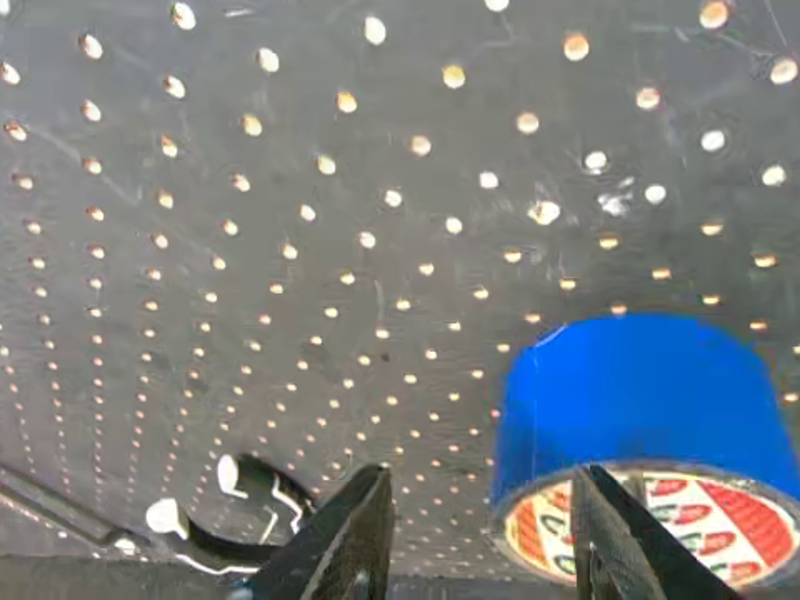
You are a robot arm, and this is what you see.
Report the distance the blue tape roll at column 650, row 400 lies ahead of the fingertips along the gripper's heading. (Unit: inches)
1.2
